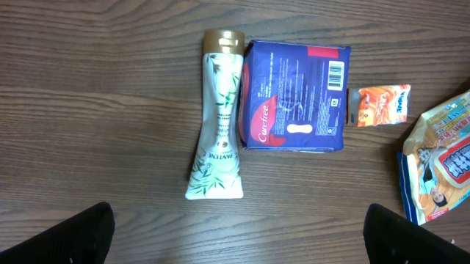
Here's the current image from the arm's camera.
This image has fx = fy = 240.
Which would be closer to the fingertips, the blue pack at column 292, row 101 or the snack packet at column 377, row 107?
The blue pack
